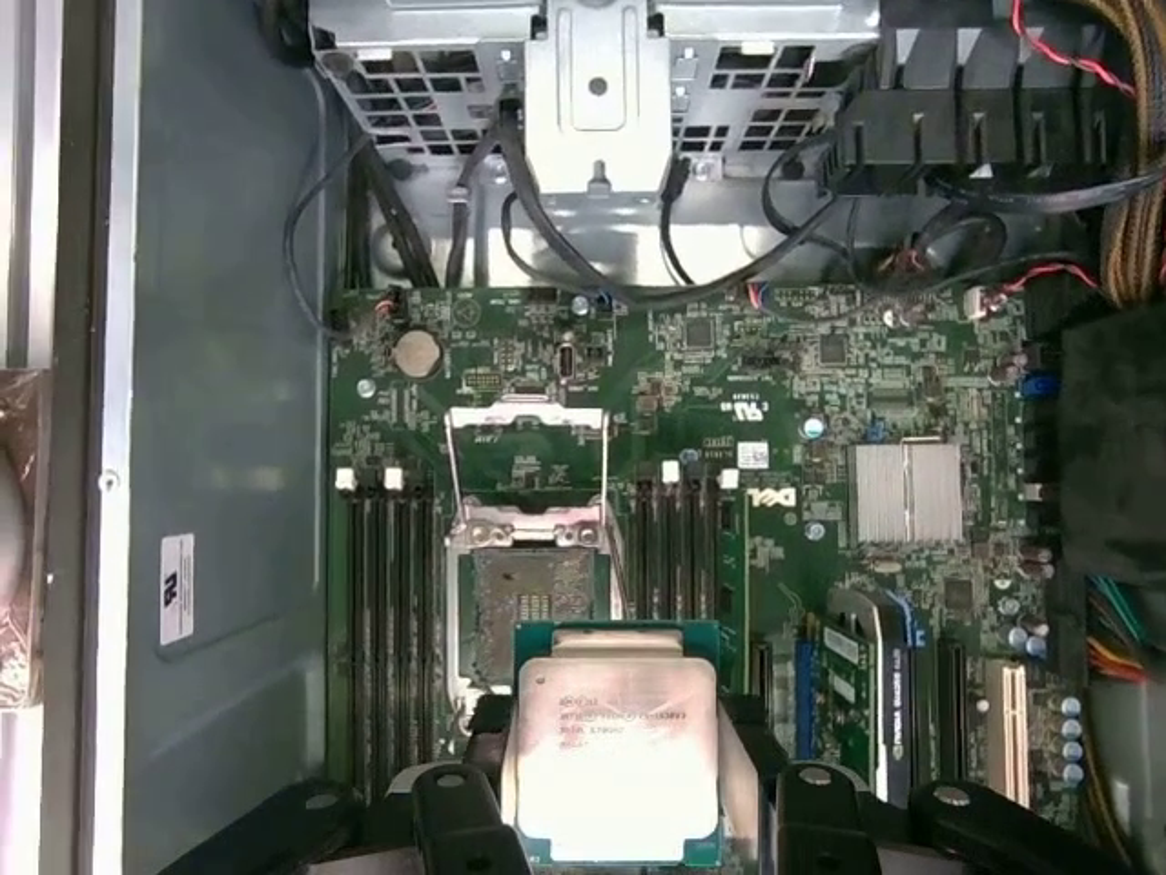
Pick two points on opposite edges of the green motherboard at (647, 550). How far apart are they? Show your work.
Actual size ≈ 29.8 cm
Opposite edges: (328, 546), (1018, 555)
Size in the image = sqrt((1018 - 328)^2 + (555 - 546)^2) = 690 px
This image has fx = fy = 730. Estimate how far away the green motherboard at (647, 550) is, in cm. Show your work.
Depth = focal length * actual size / size in the image = 730 * 29.8 / 690 = 31.5 cm
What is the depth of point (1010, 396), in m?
0.312
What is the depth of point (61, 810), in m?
0.163
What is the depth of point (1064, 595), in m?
0.295
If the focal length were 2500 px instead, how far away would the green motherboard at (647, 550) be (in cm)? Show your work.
Depth = focal length * actual size / size in the image = 2500 * 29.8 / 690 = 108.0 cm
